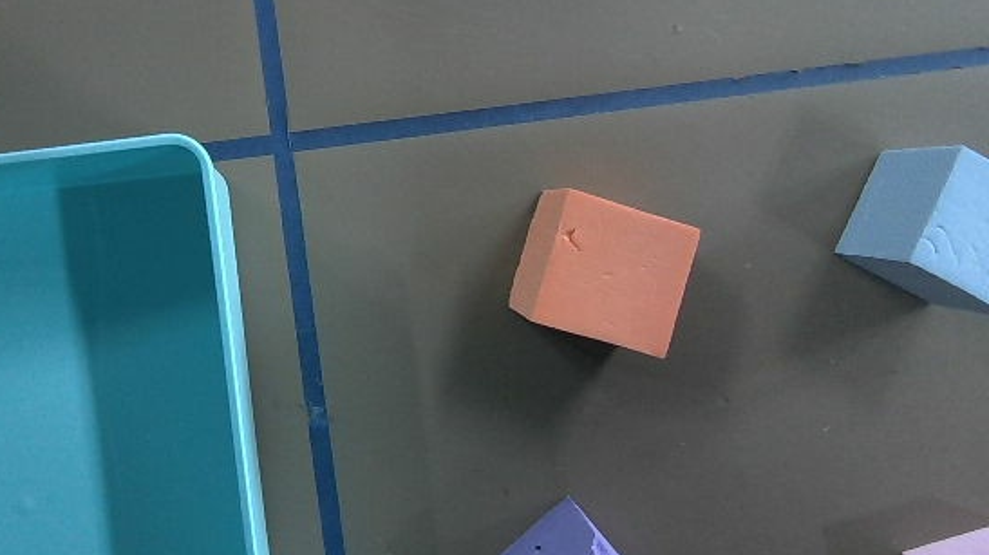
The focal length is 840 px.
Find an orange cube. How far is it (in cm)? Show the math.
Position in the image: (604, 264)
Endpoints: (524, 248), (683, 292)
Size in the image = sqrt((683 - 524)^2 + (292 - 248)^2) = 165 px
Physical size: about 7.5 cm
Distance = focal length * physical size / size in the image = 840 * 7.5 / 165 = 38.2 cm
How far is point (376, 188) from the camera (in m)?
0.418
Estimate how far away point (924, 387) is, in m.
0.439
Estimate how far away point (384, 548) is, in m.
0.417
